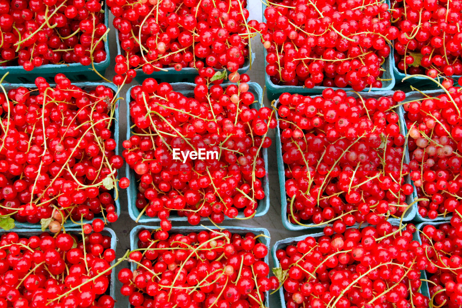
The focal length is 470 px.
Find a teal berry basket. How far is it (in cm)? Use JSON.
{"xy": [282, 170], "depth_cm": 39.5}
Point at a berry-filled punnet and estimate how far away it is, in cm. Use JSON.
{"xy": [196, 133], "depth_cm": 36.5}
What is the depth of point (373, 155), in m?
0.385
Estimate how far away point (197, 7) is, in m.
0.373
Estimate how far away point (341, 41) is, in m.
0.389
